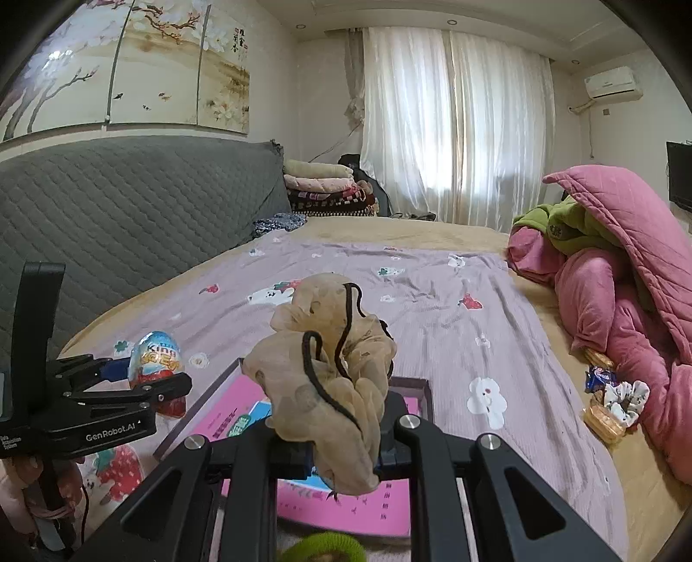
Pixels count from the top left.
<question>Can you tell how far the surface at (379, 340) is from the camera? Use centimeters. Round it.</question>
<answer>10 cm.</answer>
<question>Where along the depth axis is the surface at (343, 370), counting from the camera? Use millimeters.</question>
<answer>92 mm.</answer>
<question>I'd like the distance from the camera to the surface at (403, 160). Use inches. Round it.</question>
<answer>93 in.</answer>
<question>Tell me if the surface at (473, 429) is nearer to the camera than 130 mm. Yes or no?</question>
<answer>No.</answer>
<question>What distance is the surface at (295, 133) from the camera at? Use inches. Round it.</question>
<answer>93 in.</answer>
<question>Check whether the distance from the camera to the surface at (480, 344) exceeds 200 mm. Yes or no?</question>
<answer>Yes.</answer>
